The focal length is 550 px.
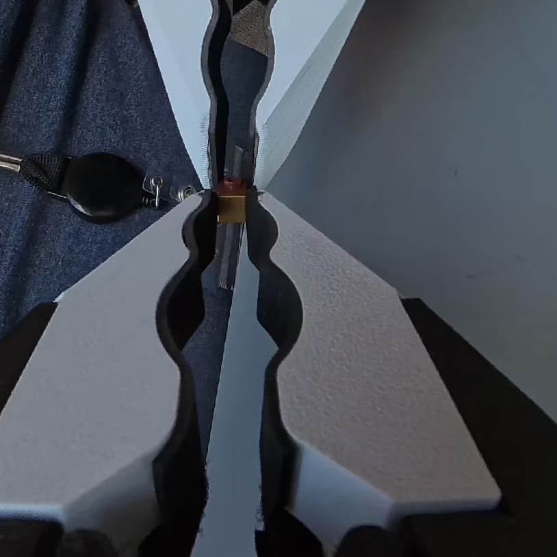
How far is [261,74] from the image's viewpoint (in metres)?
0.283

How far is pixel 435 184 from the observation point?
18.5cm

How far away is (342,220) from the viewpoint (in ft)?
0.698

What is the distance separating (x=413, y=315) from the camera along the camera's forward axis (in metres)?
0.095

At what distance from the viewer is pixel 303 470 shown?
0.072m

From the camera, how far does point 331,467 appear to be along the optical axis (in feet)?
0.231

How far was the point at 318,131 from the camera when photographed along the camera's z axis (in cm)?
23.7

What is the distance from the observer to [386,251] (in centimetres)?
19.3

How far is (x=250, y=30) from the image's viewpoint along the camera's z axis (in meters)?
0.288

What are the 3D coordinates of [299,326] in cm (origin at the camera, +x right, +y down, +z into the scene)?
(0.3, 0.7, 9.1)
